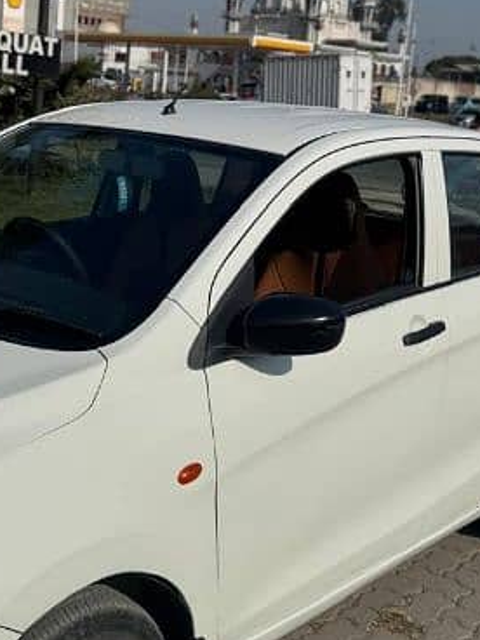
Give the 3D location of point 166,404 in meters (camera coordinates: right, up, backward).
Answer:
(-0.17, -0.19, -2.47)

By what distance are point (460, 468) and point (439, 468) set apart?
17 cm

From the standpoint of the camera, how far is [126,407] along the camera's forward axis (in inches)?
93.6

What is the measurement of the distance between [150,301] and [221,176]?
1.79 ft

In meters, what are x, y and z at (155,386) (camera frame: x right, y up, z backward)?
(-0.19, -0.15, -2.46)

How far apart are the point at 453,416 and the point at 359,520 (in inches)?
22.5

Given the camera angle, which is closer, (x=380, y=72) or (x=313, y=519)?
(x=313, y=519)

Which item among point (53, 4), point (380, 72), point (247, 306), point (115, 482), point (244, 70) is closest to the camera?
point (115, 482)

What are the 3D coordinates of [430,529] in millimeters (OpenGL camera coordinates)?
(616, -676, -3623)

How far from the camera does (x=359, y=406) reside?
3.07 meters

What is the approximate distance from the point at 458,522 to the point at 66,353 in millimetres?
1883

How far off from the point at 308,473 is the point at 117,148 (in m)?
1.19

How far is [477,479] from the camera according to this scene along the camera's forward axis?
3.85 metres

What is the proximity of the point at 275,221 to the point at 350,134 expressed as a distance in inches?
22.0

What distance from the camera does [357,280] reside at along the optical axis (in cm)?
339

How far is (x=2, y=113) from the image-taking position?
15.0 m

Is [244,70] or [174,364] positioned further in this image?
[244,70]

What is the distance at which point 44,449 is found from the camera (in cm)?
220

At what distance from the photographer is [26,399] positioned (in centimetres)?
226

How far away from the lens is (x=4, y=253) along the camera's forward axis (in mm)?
3093

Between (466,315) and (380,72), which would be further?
(380,72)

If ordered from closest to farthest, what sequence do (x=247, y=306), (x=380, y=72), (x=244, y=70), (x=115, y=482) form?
(x=115, y=482), (x=247, y=306), (x=244, y=70), (x=380, y=72)

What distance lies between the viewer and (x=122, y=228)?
2991 millimetres
